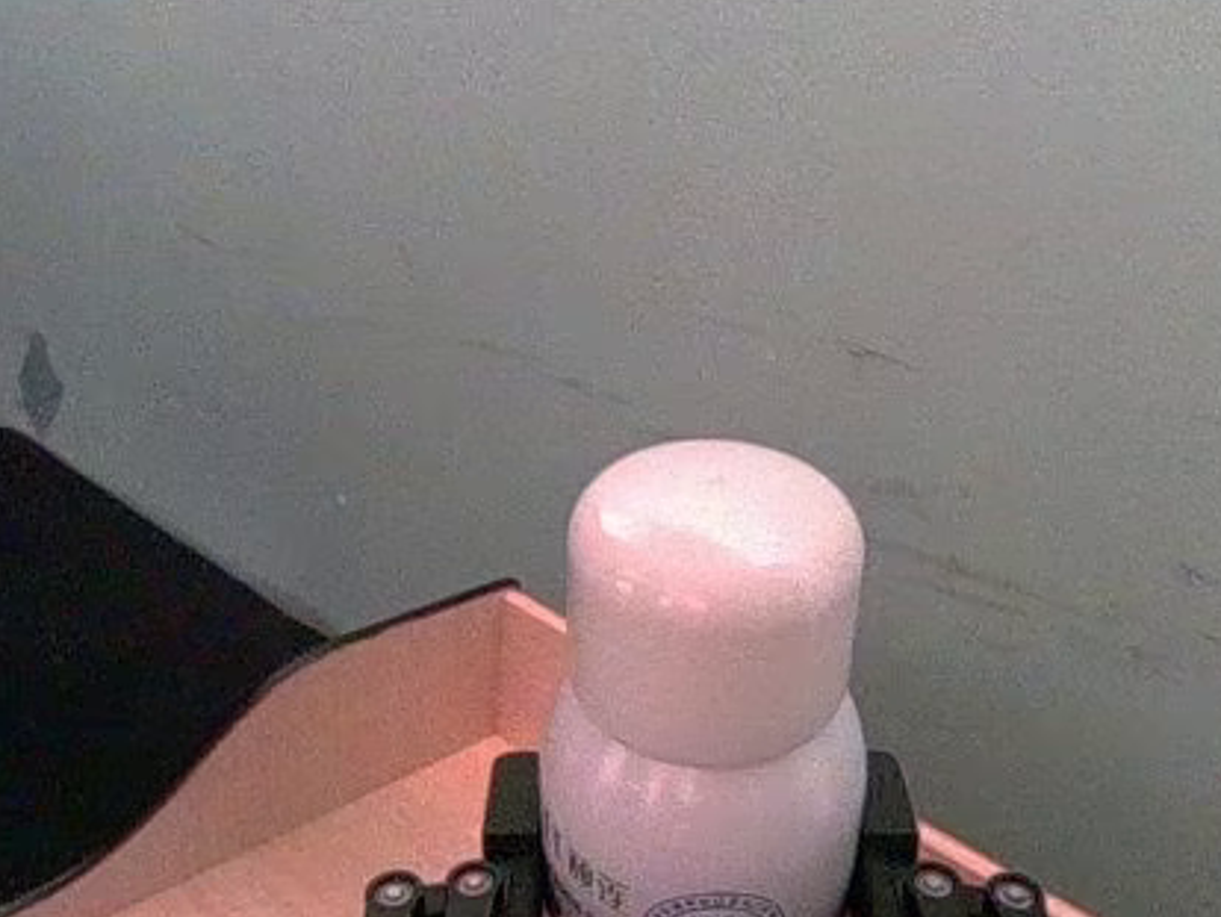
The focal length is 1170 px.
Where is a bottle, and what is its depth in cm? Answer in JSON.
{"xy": [703, 744], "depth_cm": 12.4}
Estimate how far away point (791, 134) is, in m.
0.363
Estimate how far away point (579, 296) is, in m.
0.439
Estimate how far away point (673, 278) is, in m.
0.407
